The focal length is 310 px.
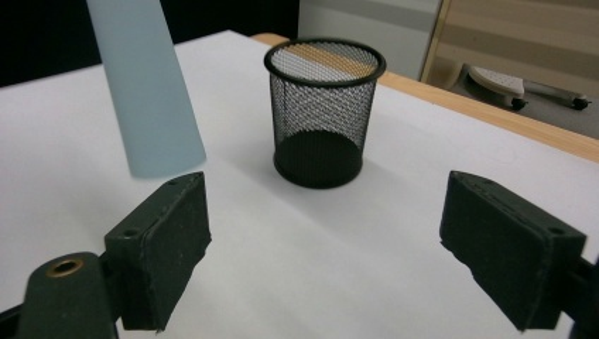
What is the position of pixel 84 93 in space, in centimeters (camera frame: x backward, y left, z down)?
(-38.1, 26.9, -9.4)

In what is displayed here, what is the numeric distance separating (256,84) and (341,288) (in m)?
0.304

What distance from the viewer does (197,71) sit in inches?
17.41

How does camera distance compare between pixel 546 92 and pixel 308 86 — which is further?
pixel 546 92

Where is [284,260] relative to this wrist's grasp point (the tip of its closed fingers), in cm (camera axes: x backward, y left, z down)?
(-9.6, 1.9, 5.6)

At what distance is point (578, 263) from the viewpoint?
0.208 ft

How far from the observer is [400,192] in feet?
0.855

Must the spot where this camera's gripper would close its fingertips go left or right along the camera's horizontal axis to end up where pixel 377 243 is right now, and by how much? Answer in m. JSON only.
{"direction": "right", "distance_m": 0.048}

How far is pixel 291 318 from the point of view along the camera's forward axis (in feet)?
0.588

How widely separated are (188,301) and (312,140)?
0.449 feet

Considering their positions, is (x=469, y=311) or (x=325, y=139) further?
(x=325, y=139)

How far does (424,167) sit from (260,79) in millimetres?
251

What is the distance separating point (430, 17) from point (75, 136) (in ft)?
4.444

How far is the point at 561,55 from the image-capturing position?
107.1cm

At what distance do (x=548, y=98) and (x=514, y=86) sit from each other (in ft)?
0.911

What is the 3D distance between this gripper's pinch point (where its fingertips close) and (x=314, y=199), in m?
0.142

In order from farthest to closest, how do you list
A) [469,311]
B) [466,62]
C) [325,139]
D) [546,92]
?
1. [546,92]
2. [466,62]
3. [325,139]
4. [469,311]

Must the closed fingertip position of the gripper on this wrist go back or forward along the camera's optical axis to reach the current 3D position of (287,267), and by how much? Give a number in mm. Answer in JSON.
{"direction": "forward", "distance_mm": 92}

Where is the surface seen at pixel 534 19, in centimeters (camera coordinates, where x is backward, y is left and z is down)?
(-106.6, -82.5, -52.5)

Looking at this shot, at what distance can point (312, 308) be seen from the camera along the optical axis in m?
0.184

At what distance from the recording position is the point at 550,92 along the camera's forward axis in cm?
175.3

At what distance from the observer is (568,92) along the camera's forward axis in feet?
5.705

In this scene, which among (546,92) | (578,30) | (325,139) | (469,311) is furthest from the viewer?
(546,92)

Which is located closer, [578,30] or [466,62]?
[578,30]

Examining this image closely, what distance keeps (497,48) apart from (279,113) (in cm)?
131.3

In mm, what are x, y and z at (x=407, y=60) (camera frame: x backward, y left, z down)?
(-1403, -498, -500)

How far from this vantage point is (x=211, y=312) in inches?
7.10
